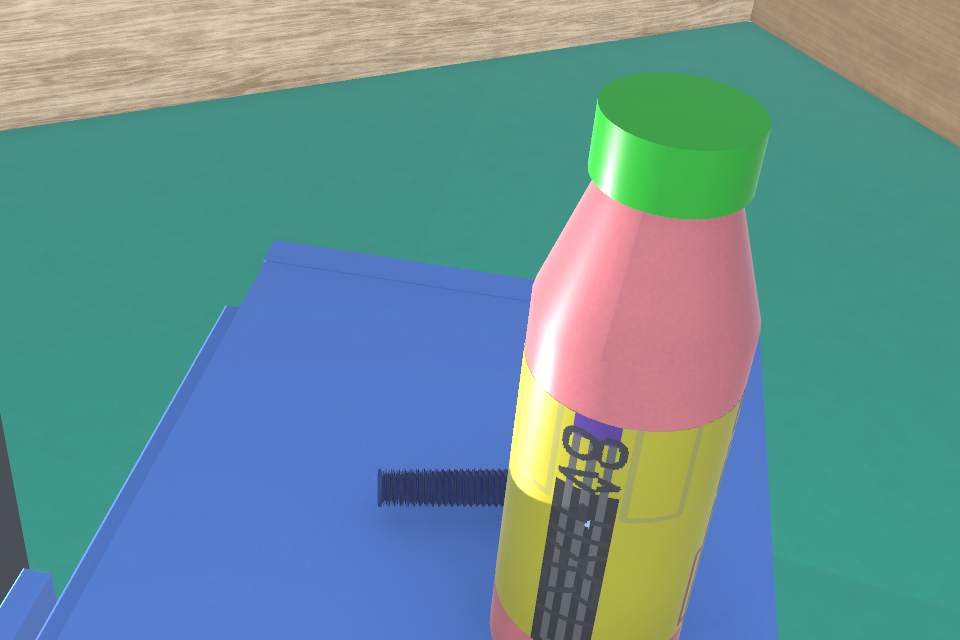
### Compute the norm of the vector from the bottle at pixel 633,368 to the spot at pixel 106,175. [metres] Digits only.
2.94

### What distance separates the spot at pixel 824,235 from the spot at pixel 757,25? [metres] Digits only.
1.34

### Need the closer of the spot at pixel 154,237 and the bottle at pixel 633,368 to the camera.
bottle at pixel 633,368

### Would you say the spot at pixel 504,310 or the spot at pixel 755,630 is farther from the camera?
spot at pixel 504,310

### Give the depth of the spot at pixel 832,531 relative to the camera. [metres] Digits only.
2.19

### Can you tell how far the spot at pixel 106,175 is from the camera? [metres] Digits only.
2.98

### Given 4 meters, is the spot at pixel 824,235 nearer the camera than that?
yes

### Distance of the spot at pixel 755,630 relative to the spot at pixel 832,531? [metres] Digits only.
2.00

